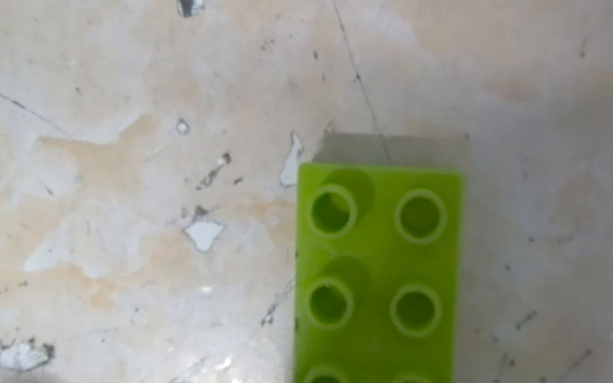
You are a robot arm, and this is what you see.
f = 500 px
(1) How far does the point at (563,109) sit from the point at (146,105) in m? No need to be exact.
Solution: roughly 0.09 m
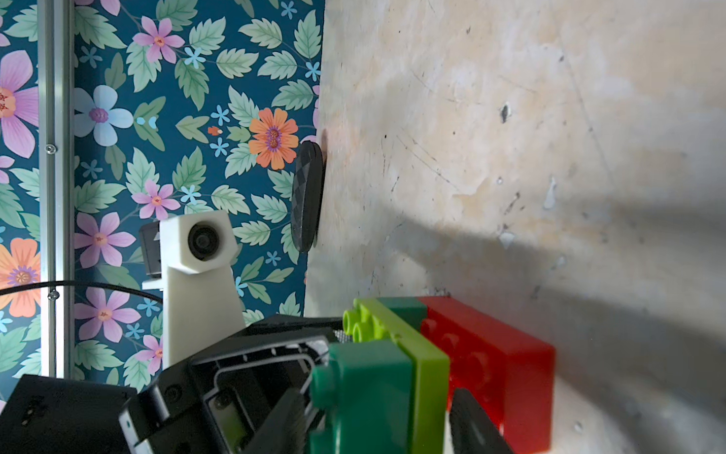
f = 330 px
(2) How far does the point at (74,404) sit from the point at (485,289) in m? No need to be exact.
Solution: roughly 0.22 m
